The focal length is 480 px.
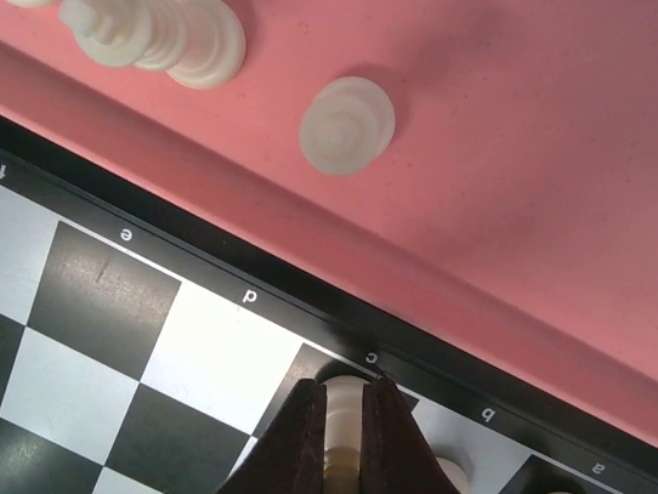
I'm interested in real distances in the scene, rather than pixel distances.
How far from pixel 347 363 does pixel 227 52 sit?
0.245 ft

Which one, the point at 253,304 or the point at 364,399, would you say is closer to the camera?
the point at 364,399

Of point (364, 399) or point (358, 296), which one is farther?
point (358, 296)

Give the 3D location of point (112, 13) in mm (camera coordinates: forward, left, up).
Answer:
(67, 30, 33)

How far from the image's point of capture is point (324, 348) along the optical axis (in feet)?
0.37

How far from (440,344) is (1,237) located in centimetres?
10.7

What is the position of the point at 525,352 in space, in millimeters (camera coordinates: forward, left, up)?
(114, -48, -26)

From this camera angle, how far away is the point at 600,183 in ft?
0.35

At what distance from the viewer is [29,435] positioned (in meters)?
0.13

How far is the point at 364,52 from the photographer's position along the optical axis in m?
0.10

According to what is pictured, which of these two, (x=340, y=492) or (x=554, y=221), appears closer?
(x=340, y=492)

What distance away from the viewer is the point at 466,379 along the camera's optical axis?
112 mm

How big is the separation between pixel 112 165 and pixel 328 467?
0.255 ft

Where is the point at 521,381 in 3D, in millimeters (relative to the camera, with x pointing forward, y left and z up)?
(112, -46, -32)

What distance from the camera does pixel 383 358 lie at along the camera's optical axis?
112mm

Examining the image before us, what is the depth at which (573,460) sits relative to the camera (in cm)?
11.6

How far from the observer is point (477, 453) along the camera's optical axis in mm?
118

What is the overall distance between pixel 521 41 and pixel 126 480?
0.15 metres

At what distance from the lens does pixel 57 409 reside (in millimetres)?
129

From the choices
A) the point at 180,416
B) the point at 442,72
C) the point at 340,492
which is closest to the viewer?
the point at 340,492

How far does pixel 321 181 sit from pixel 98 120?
53 mm

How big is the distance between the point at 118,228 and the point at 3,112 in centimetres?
3.5

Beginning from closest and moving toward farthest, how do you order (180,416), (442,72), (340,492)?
(340,492) < (442,72) < (180,416)
